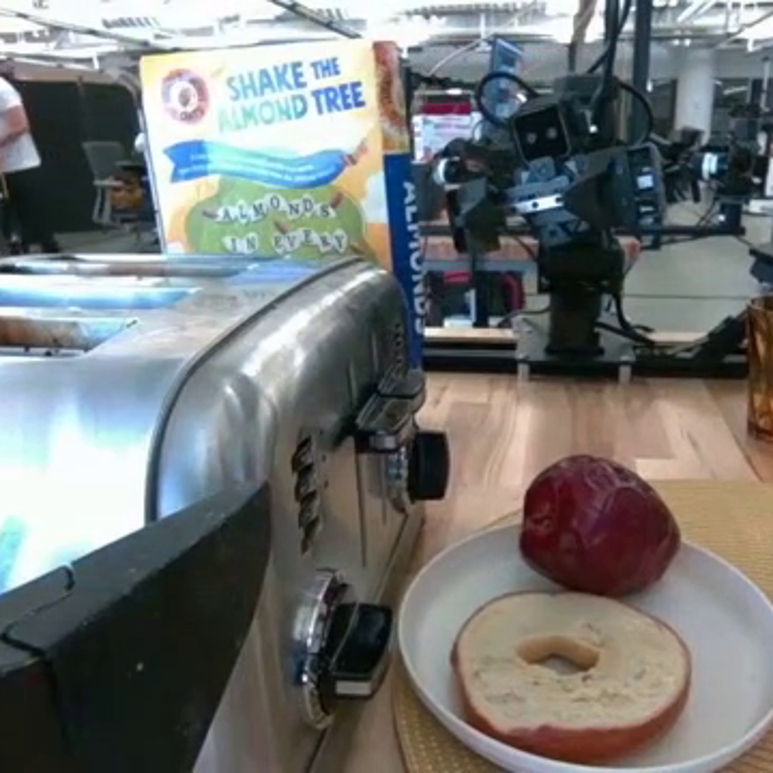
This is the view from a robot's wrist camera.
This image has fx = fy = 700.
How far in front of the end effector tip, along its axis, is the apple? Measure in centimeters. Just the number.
21.1
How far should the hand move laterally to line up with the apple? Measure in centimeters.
right: 5.4
